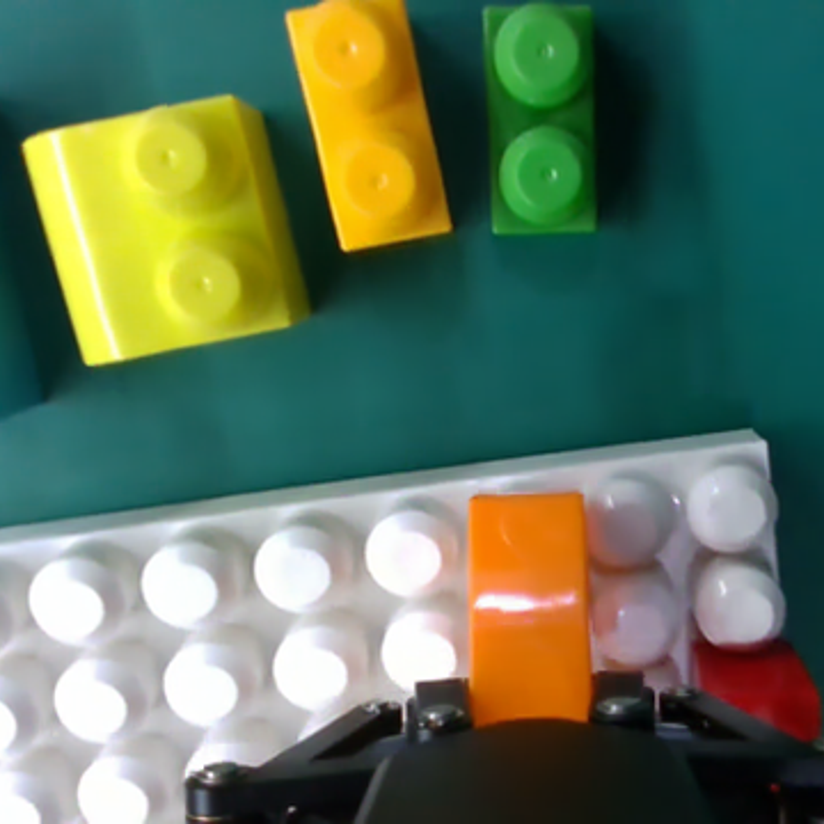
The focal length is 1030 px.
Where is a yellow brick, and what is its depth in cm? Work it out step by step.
Pixel: (383, 193)
Endpoints: (314, 132), (424, 108)
Size in the image = √((424 - 314)² + (132 - 108)²) = 113 px
True size ≈ 3.0 cm
Distance from the camera = focal length · true size / size in the image = 1030 · 3.0 / 113 = 27.3 cm
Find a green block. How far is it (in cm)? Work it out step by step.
Pixel: (557, 99)
Endpoints: (491, 120), (594, 116)
Size in the image = √((594 - 491)² + (120 - 116)²) = 103 px
True size ≈ 3.0 cm
Distance from the camera = focal length · true size / size in the image = 1030 · 3.0 / 103 = 30.0 cm
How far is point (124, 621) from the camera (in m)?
0.310
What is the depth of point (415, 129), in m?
0.280
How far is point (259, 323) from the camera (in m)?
0.284
